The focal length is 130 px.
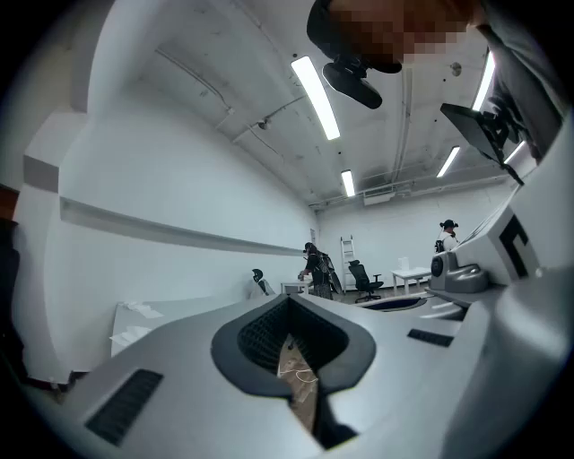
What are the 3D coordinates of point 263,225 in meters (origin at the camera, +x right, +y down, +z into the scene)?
(-0.405, -0.064, 2.241)

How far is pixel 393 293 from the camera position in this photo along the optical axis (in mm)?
2759

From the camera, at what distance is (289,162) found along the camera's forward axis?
105.96 inches

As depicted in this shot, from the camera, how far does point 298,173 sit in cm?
281.3

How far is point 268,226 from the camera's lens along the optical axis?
2.372m

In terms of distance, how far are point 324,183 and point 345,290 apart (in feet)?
10.609

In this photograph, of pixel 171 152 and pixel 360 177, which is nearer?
pixel 171 152

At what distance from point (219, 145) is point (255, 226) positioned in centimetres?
132.7

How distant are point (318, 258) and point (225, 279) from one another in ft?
5.236

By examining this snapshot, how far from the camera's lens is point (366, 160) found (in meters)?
2.719

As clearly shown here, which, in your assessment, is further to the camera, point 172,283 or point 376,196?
point 376,196

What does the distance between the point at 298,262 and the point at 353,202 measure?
2.815m

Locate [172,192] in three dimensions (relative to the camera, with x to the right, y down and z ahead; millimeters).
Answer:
(-1136, -368, 1079)

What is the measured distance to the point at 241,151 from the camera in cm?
204.1

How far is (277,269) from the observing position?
2.570 meters

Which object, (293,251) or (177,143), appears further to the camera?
(293,251)

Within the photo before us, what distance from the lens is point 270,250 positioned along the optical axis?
98.51 inches

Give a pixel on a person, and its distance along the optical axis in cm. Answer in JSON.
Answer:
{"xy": [315, 265], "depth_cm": 241.2}

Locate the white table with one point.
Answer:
(158, 315)
